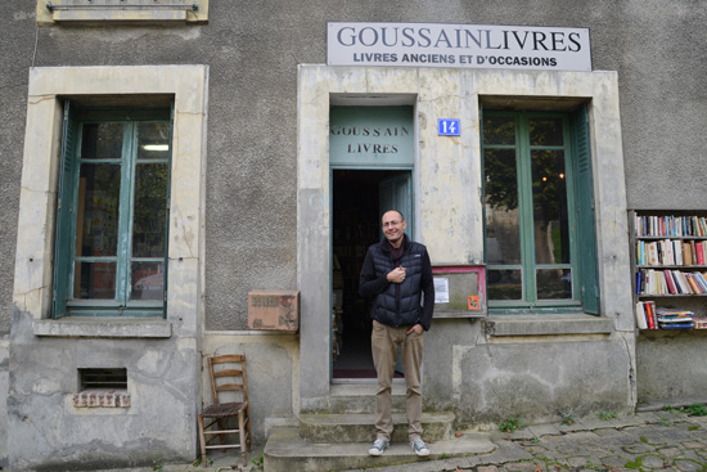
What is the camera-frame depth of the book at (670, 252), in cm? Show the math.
Edges: (670, 240), (670, 265)
Physical size parallel to the image plane ≈ 26.8 cm
Size in the image = 265 − 240 = 25 px
Focal length ≈ 410 px
Depth = focal length × physical size / size in the image = 410 × 26.8 / 25 = 439.5 cm
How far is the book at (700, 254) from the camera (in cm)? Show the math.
Edges: (701, 241), (701, 264)
Physical size parallel to the image plane ≈ 26.0 cm
Size in the image = 264 − 241 = 23 px
Depth = focal length × physical size / size in the image = 410 × 26.0 / 23 = 463.5 cm
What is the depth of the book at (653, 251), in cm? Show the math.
Edges: (653, 241), (653, 265)
Physical size parallel to the image plane ≈ 25.4 cm
Size in the image = 265 − 241 = 24 px
Depth = focal length × physical size / size in the image = 410 × 25.4 / 24 = 433.9 cm
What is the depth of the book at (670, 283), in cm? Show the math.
Edges: (667, 269), (674, 294)
Physical size parallel to the image plane ≈ 28.7 cm
Size in the image = √((674 − 667)² + (294 − 269)²) = 26 px
Depth = focal length × physical size / size in the image = 410 × 28.7 / 26 = 452.6 cm
